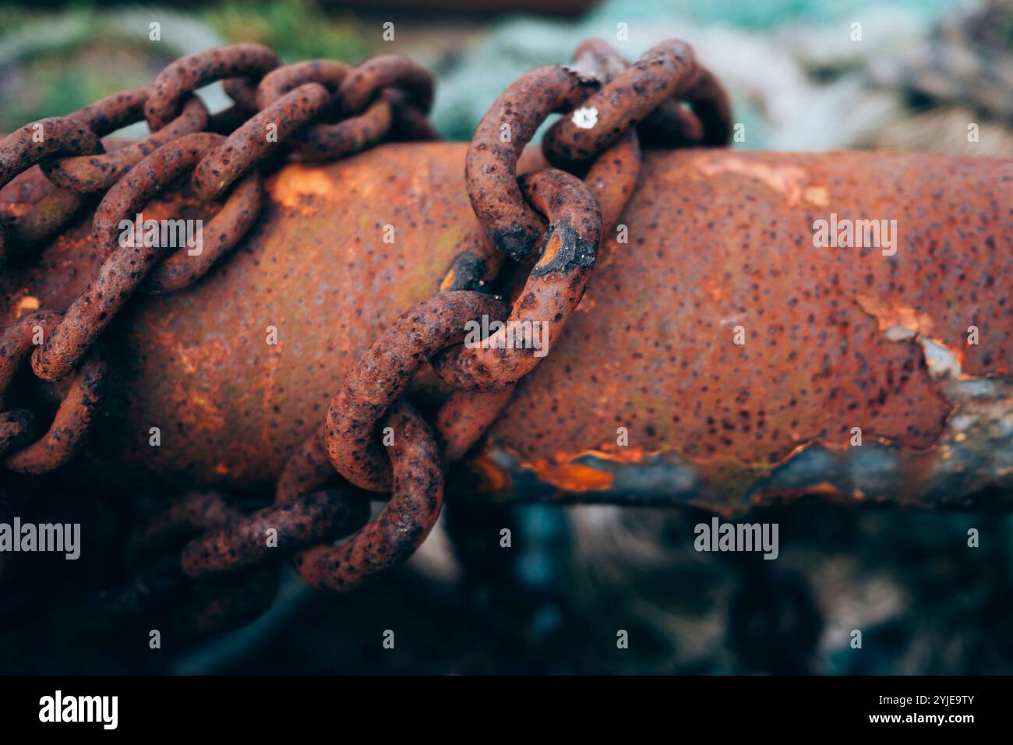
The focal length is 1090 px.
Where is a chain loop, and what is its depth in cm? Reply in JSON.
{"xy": [128, 256], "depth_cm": 25.5}
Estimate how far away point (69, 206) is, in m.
0.27
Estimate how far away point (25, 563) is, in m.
0.29
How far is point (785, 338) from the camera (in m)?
0.26
